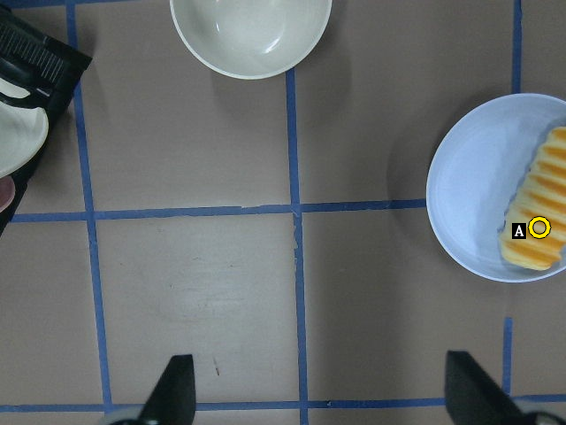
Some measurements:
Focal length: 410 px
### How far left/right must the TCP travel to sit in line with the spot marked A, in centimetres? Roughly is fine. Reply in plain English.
The left/right displacement of the spot marked A relative to the tool tip is 25 cm to the right.

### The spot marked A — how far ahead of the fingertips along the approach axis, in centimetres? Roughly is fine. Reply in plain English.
The approach-axis offset between the TCP and the spot marked A is 27 cm.

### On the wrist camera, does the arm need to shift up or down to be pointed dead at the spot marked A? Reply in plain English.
In image space, the end effector points at the spot marked A after moving up.

